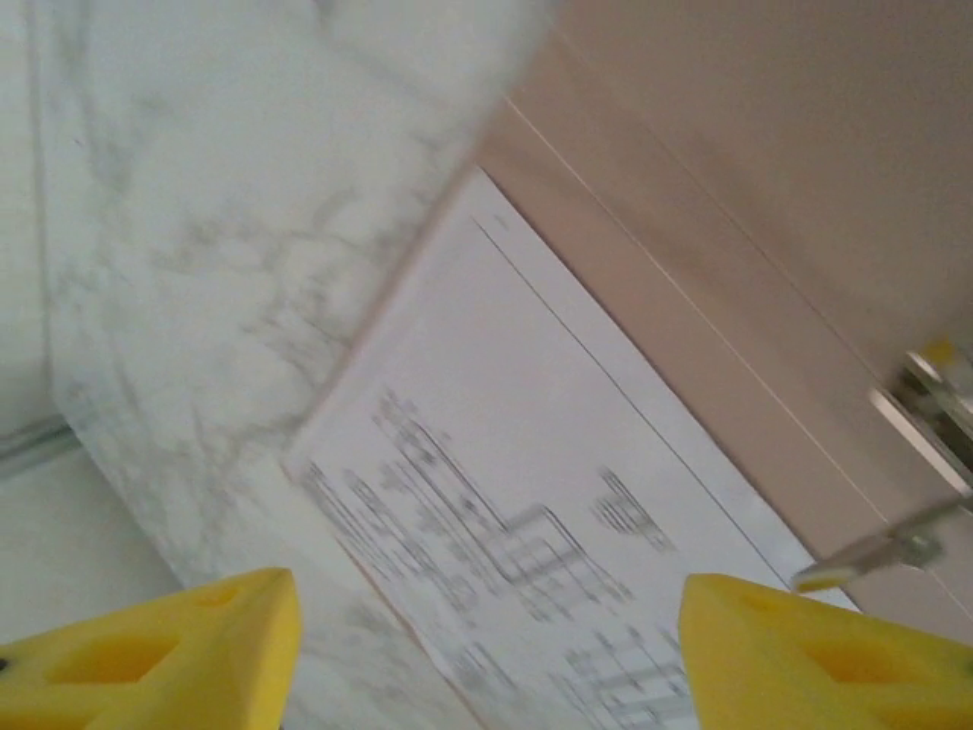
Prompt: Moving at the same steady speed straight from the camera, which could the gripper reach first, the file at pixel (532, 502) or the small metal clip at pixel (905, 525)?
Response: The small metal clip.

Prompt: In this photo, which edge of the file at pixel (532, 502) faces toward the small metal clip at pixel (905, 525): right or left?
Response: Right.

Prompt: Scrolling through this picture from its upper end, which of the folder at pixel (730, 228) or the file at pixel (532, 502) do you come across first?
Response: The folder.

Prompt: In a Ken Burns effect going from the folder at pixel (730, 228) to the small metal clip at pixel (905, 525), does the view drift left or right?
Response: Right.

